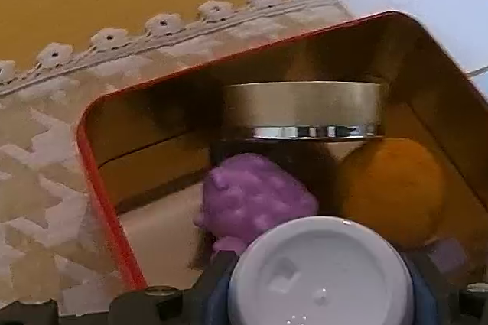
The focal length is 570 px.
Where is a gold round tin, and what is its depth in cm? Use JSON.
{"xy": [304, 110], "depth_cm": 23.6}
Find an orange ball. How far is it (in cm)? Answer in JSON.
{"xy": [392, 186], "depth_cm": 24.4}
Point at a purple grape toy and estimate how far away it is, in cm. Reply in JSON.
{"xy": [254, 202], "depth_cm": 22.8}
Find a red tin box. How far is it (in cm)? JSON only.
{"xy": [97, 175], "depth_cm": 20.7}
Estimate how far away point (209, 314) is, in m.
0.11
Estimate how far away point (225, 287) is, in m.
0.12
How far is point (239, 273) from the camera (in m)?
0.12
